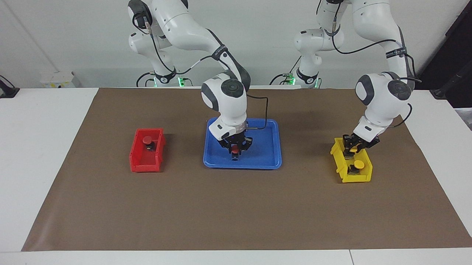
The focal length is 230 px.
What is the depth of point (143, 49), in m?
1.10
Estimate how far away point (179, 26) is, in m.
0.71
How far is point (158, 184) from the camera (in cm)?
91.7
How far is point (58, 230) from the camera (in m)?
0.81
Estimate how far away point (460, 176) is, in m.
0.98
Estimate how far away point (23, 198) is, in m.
0.87
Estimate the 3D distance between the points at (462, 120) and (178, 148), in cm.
143.2
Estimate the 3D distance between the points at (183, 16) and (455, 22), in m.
2.01
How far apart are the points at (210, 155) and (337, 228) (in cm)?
56.6
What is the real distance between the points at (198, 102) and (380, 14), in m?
0.83
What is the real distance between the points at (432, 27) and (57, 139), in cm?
249.0
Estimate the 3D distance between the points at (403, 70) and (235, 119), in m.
0.58
